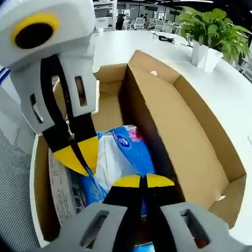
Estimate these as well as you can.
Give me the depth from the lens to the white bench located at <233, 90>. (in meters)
~0.349 m

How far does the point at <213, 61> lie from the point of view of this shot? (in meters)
~0.385 m

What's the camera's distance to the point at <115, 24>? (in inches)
~60.2 in

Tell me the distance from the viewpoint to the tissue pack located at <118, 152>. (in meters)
~0.144 m

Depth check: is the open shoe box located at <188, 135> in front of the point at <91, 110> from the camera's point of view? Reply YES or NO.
NO

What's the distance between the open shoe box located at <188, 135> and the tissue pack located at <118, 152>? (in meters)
~0.108 m

